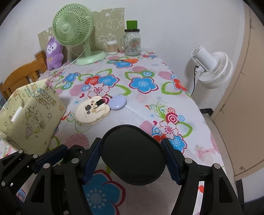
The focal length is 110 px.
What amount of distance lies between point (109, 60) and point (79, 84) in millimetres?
207

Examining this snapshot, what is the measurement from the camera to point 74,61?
1.568 ft

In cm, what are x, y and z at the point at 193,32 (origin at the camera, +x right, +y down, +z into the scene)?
(40.4, -50.8, 47.7)

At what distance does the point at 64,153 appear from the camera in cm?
10.6

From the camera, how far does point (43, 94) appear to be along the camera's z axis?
0.481 feet

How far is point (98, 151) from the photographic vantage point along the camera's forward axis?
0.100m

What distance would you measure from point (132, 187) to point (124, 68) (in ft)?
1.217

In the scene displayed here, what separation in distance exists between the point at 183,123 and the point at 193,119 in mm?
29

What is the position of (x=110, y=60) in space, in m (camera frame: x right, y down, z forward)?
(-0.100, -0.214, 0.444)

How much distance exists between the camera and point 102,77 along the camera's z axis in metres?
0.336

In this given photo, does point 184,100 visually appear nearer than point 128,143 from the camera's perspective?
No

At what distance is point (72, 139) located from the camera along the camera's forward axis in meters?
0.176

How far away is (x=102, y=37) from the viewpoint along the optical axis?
506 millimetres

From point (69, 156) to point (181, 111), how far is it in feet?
0.754

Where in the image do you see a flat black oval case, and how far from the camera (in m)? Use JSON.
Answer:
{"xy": [132, 154], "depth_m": 0.101}

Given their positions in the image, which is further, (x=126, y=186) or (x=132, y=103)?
(x=132, y=103)

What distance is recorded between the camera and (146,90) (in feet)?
0.903

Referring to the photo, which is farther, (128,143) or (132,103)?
(132,103)
